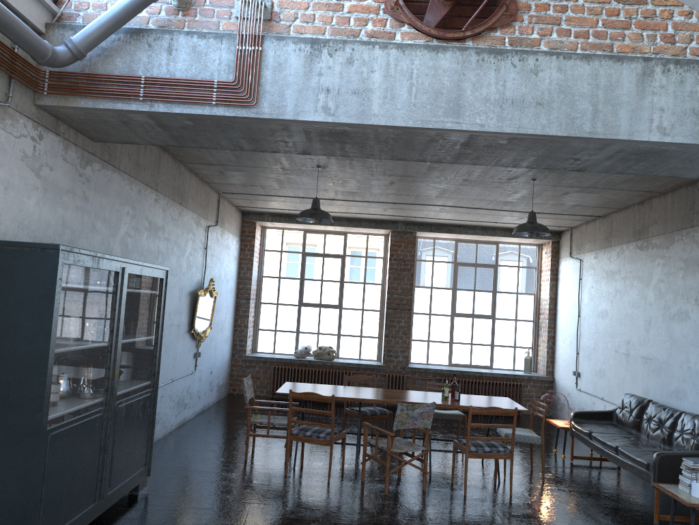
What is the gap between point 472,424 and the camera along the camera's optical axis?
22.3 feet

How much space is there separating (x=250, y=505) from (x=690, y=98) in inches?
208

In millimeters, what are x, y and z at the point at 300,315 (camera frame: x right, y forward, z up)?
(-1121, 13714, -1199)

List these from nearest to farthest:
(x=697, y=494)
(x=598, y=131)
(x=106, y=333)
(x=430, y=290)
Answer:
1. (x=598, y=131)
2. (x=106, y=333)
3. (x=697, y=494)
4. (x=430, y=290)

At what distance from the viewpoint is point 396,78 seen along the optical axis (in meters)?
4.73

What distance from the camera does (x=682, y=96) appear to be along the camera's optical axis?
15.4 ft

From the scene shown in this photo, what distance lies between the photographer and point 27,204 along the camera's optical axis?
479 cm

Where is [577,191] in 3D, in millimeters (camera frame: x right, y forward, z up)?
(3324, 8839, 1032)

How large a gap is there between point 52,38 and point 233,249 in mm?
7696

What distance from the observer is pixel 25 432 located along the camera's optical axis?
4056 millimetres

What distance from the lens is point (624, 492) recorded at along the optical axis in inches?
287

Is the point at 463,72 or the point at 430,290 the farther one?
the point at 430,290

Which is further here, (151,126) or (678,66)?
(151,126)

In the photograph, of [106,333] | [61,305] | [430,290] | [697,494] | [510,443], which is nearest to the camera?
[61,305]

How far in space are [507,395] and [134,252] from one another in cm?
845

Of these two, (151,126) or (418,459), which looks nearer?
(151,126)

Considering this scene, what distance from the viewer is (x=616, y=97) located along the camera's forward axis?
4688mm

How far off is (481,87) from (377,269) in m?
9.18

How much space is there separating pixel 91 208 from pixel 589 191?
6679 millimetres

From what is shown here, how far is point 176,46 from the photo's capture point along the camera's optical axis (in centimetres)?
479

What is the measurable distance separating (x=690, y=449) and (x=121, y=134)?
22.0 feet

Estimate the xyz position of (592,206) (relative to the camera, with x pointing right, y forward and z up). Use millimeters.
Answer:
(3981, 9902, 910)

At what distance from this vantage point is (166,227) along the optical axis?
26.8 ft
